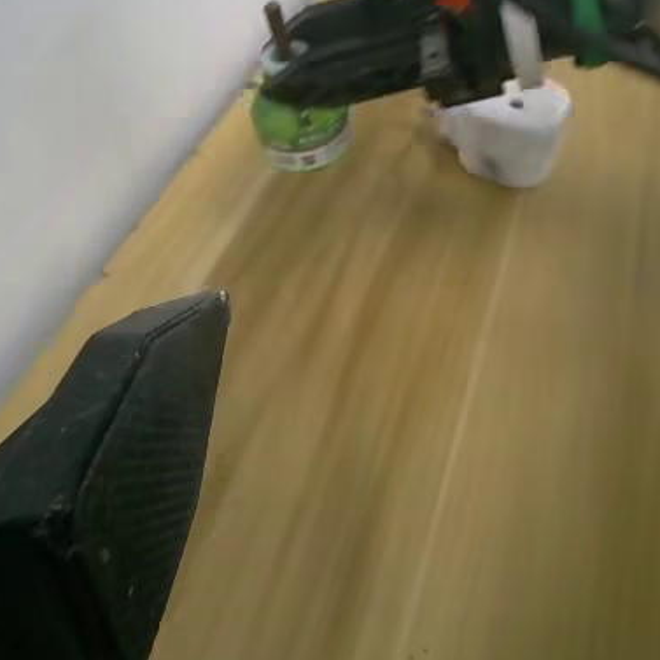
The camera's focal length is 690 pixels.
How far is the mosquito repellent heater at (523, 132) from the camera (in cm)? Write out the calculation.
True span ≈ 6.6 cm
Opposite edges: (458, 158), (571, 114)
Span in the image = √((571 - 458)² + (158 - 114)²) = 121 px
Depth = focal length × true span / span in the image = 690 × 6.6 / 121 = 37.6 cm
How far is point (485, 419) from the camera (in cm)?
28.5
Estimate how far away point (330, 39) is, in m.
0.27
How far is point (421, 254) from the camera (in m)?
0.35
